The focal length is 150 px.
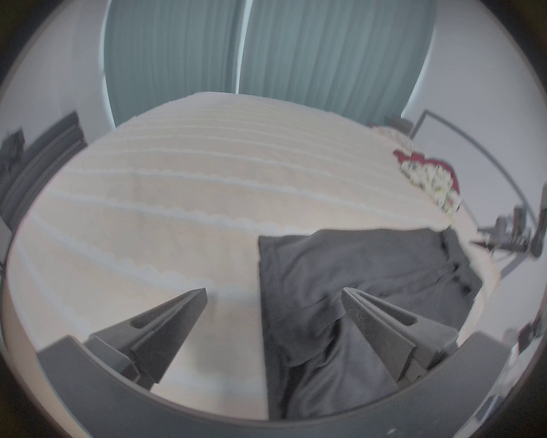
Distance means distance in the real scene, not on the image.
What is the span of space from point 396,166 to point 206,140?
27.36 inches

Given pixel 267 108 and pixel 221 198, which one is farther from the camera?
pixel 267 108

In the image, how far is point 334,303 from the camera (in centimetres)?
12.3

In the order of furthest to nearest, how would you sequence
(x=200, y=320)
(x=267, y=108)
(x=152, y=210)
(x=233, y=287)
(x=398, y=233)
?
(x=267, y=108) > (x=398, y=233) > (x=152, y=210) > (x=233, y=287) > (x=200, y=320)

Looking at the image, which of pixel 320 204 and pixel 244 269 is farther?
pixel 320 204

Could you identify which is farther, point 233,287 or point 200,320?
point 233,287

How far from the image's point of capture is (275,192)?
0.222 metres

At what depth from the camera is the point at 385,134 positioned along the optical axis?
1.016m

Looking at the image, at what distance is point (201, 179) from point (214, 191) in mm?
35

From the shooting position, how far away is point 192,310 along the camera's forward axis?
0.241 ft

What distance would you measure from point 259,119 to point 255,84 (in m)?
1.035

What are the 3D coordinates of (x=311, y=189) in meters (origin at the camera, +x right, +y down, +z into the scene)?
(0.065, -0.049, 0.245)

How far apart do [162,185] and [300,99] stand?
1.510 metres

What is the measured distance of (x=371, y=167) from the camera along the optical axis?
1.267ft

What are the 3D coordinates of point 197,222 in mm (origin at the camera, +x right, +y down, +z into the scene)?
(-88, 4, 162)

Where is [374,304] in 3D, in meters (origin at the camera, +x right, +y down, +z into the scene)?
(0.053, 0.045, 0.062)

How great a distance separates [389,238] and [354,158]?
29.6 cm

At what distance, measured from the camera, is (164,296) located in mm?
105

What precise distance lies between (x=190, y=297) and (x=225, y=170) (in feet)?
0.682

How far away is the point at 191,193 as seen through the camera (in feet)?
0.618

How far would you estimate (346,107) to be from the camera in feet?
3.928

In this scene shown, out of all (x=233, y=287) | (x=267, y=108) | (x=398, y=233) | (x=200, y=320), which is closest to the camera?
(x=200, y=320)

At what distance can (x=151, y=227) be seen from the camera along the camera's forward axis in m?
0.143
